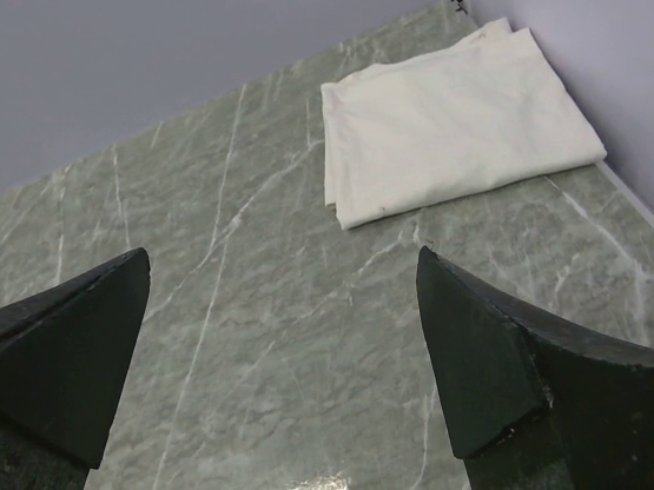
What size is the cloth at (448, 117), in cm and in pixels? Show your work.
Physical size: about 25.8 cm
Endpoints: (326, 150), (563, 87)
Size in the image = sqrt((563 - 326)^2 + (150 - 87)^2) = 245 px
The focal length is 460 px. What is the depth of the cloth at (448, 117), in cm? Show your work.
Depth = focal length * physical size / size in the image = 460 * 25.8 / 245 = 48.4 cm
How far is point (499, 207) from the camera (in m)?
0.444
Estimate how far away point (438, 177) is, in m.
0.461
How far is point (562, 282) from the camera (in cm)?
38.2
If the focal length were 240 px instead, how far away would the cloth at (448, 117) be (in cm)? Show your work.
Depth = focal length * physical size / size in the image = 240 * 25.8 / 245 = 25.3 cm
